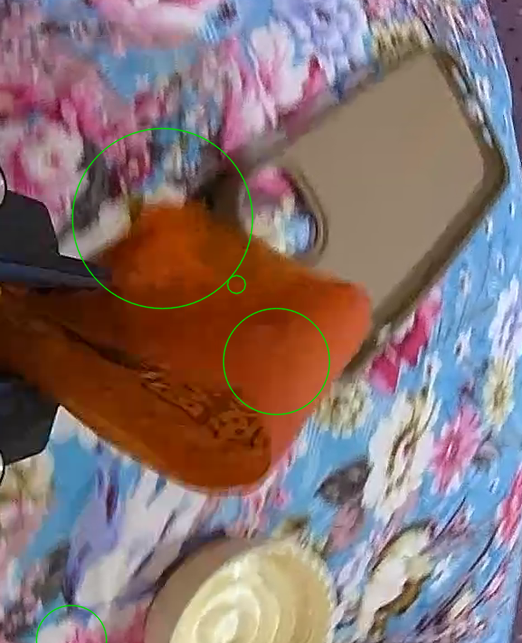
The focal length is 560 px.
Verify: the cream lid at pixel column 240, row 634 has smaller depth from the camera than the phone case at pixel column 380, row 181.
yes
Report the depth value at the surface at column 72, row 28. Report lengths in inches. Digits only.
4.8
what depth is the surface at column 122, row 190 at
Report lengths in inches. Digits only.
5.3
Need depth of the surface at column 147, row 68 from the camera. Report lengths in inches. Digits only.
5.4
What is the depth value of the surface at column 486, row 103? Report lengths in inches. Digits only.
9.8
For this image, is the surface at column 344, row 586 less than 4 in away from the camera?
no
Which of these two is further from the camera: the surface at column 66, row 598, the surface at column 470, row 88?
surface at column 470, row 88
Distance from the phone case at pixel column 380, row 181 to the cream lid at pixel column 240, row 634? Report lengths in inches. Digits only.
6.3
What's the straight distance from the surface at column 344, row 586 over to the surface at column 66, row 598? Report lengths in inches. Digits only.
4.1
